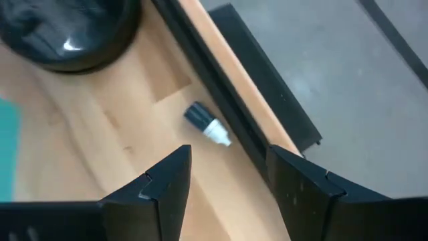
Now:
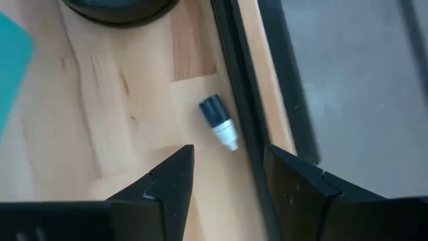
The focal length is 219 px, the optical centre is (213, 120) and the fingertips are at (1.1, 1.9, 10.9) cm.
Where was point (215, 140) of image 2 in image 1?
[209, 143]
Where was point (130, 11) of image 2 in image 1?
[97, 53]
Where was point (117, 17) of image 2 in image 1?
[87, 63]
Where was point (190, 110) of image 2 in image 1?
[178, 123]
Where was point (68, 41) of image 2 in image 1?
[50, 100]
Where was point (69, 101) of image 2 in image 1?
[66, 152]
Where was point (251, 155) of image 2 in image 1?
[246, 147]
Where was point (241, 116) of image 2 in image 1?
[225, 114]
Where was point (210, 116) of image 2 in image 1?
[197, 122]
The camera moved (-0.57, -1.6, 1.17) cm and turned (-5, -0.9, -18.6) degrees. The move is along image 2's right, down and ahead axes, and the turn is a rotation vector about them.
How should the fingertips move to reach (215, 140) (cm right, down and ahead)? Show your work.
Match in image 1: (209, 143)
Lens distortion: small
Without the rotation = (209, 143) rotated by (5, 0.9, 18.6) degrees = (208, 122)
Shift in y = 122 - 140 = -18 px
Pixels from centre = 122 - 120 = 2 px
Depth = (focal length * move down - pixels from centre * move ahead) / shift = (219 * (-1.6) - 2 * 1.17) / (-18) = (-350.4 - 2.34) / (-18) = -352.74 / (-18) = 19.6 cm
Right of the camera = (x - centre x) * depth / focal length = (215 - 213) * 19.6 / 219 = 0.2 cm
Down from the camera = (y - centre y) * depth / focal length = (140 - 120) * 19.6 / 219 = 1.8 cm
From the fingertips = (right, down, depth) - fingertips = (0.2, 1.8, 19.6) - (1.1, 1.9, 10.9) = (-0.9, -0.1, 8.7) cm
Between the fingers? no
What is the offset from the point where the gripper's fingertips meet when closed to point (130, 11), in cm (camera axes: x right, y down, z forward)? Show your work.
Match in image 1: (97, 53)
Lens distortion: small, but the point shifts too little to triangulate reliably
Estimated depth: about 17.4 cm
Right of the camera = (x - centre x) * depth / focal length = (130 - 213) * 17.4 / 219 = -6.6 cm
Down from the camera = (y - centre y) * depth / focal length = (11 - 120) * 17.4 / 219 = -8.7 cm
From the fingertips = (right, down, depth) - fingertips = (-6.6, -8.7, 17.4) - (1.1, 1.9, 10.9) = (-7.7, -10.6, 6.5) cm
Between the fingers? no
